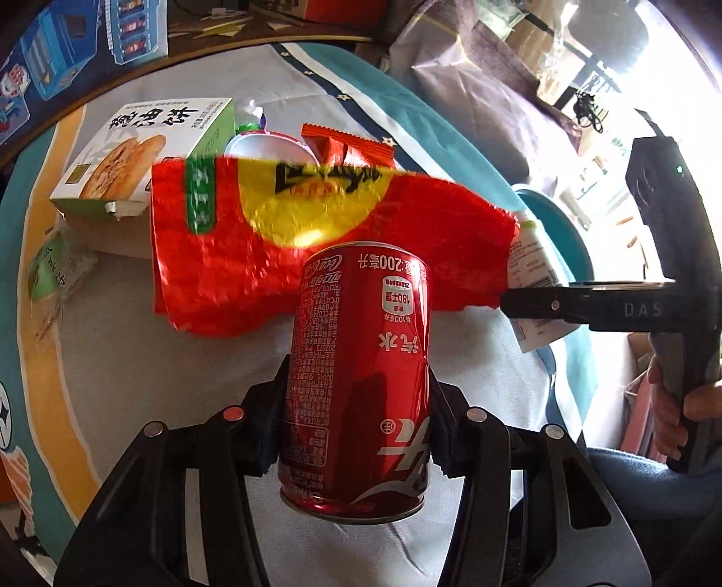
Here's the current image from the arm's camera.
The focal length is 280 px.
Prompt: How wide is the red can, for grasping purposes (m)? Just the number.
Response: 0.045

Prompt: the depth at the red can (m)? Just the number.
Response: 0.070

